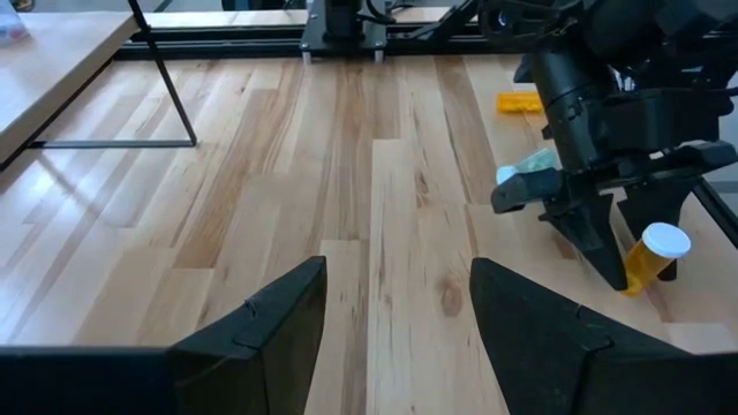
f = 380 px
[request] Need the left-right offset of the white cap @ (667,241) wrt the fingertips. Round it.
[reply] 0.19 m to the right
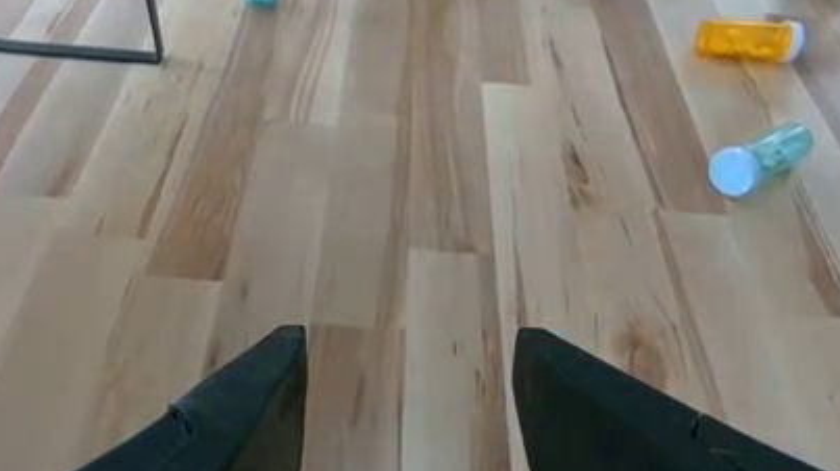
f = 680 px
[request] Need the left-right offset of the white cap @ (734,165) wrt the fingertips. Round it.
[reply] 0.19 m to the right
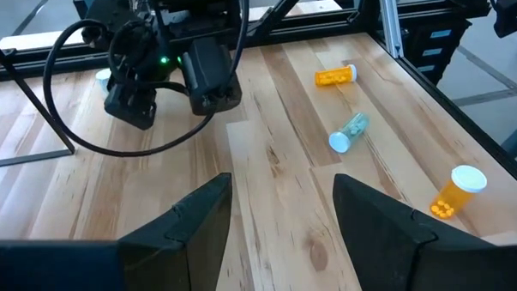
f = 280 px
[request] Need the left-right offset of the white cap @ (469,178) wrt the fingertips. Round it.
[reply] 0.18 m to the right
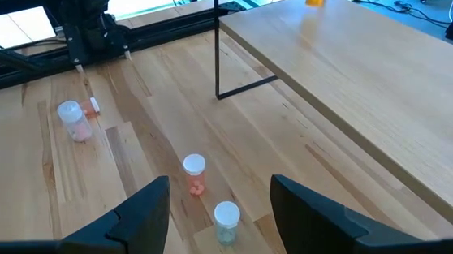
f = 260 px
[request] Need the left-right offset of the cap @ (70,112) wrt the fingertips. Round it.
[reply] 0.21 m to the left
